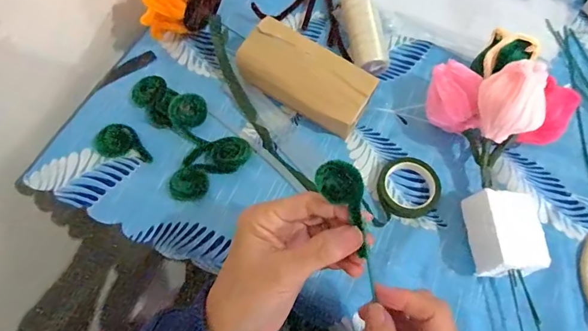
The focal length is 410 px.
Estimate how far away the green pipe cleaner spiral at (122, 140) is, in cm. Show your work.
Edge pixels: (93, 148), (150, 154)
True span ≈ 5.6 cm
Span in the image = sqrt((150 - 93)^2 + (154 - 148)^2) = 57 px
Distance = focal length * true span / span in the image = 410 * 5.6 / 57 = 40.3 cm
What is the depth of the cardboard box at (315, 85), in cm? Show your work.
Edge pixels: (242, 42), (362, 112)
True span ≈ 14.1 cm
Span in the image = sqrt((362 - 242)^2 + (112 - 42)^2) = 139 px
Distance = focal length * true span / span in the image = 410 * 14.1 / 139 = 41.6 cm
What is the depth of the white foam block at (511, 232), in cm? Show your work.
Edge pixels: (485, 188), (505, 274)
True span ≈ 7.6 cm
Span in the image = sqrt((505 - 485)^2 + (274 - 188)^2) = 88 px
Distance = focal length * true span / span in the image = 410 * 7.6 / 88 = 35.4 cm
